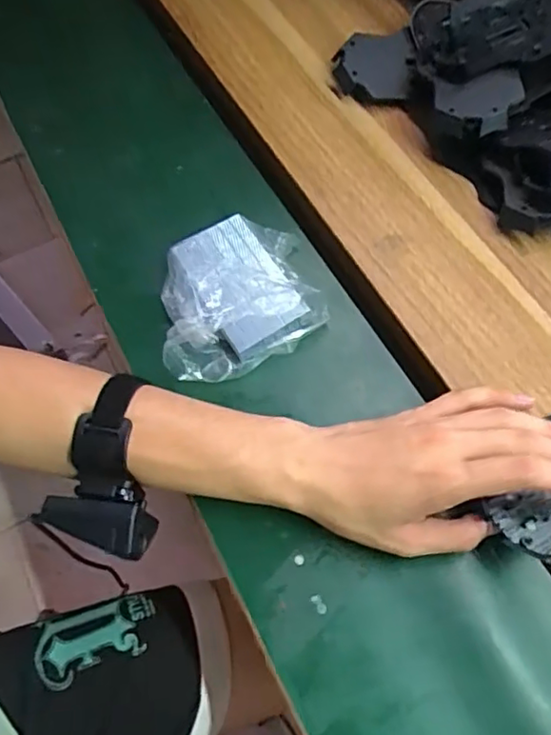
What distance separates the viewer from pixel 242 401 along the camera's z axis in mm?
441

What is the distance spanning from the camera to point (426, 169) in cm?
49.0

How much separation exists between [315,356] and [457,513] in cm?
14.7

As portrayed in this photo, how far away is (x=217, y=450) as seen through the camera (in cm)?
37.1

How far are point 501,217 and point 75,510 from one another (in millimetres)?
363

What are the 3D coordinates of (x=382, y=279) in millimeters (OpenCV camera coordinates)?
(77, -64, 445)

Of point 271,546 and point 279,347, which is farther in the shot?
point 279,347

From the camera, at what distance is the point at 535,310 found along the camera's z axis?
0.436m

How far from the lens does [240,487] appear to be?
14.84 inches

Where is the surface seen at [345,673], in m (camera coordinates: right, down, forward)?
(0.041, 0.180, 0.365)

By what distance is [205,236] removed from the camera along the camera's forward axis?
18.60 inches

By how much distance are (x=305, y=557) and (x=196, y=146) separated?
0.365 metres

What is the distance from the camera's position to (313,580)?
387mm

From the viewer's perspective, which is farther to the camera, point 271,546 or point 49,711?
point 49,711

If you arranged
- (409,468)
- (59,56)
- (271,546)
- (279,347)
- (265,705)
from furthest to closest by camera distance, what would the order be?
(59,56) > (265,705) > (279,347) > (271,546) > (409,468)

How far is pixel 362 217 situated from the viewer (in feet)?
1.517

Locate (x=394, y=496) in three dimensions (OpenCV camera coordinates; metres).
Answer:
(0.067, 0.073, 0.348)

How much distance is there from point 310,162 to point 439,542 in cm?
30.5

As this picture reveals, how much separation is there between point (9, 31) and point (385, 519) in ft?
2.100

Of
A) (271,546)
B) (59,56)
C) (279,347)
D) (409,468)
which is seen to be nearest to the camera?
(409,468)

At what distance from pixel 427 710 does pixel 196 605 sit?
0.735 ft

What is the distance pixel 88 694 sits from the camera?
47.3 cm
